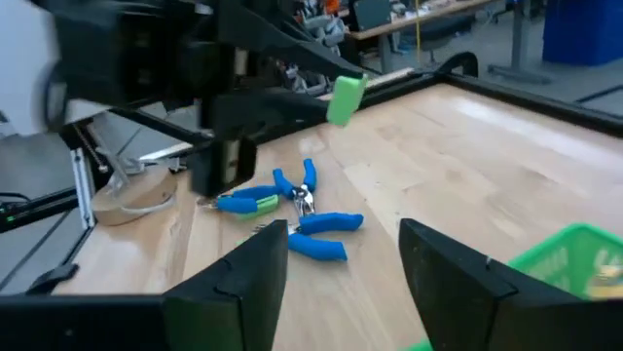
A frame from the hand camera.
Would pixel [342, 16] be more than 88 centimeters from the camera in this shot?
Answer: Yes
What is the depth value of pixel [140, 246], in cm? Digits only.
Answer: 43.9
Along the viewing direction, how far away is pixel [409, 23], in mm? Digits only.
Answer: 2047
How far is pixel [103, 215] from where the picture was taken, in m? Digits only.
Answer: 0.504
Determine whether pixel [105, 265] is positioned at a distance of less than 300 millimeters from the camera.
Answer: No
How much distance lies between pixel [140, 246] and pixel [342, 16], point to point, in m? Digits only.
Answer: 2.130
